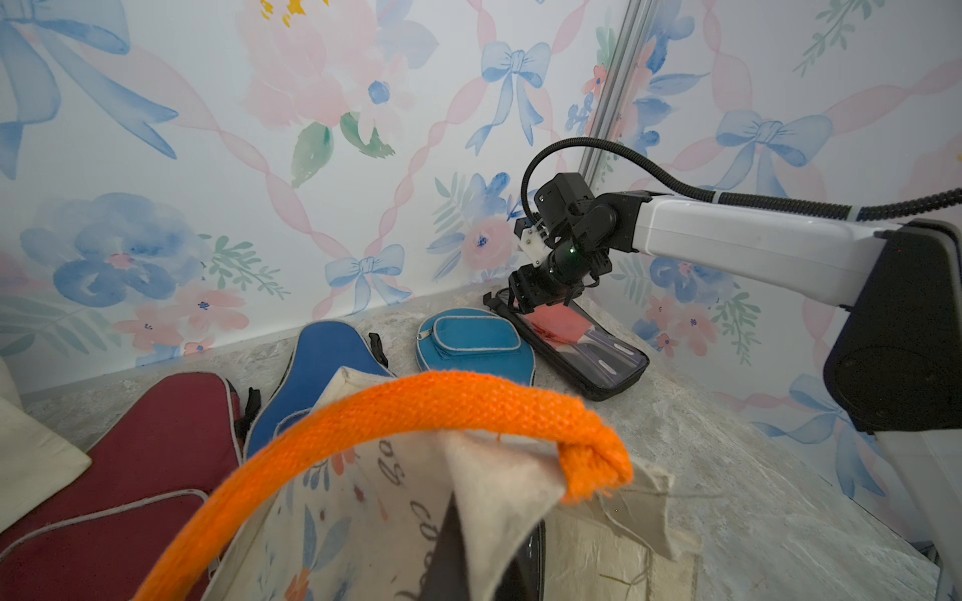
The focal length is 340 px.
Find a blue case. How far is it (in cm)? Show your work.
Position in the image: (466, 339)
Edges: (417, 335), (532, 351)
Span in the image = sqrt((532 - 417)**2 + (351 - 335)**2) = 116 px
True span ~ 18.8 cm
Depth = focal length * true span / span in the image = 340 * 18.8 / 116 = 55.1 cm
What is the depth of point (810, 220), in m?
0.270
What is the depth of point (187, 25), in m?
0.342
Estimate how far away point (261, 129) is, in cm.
41.8
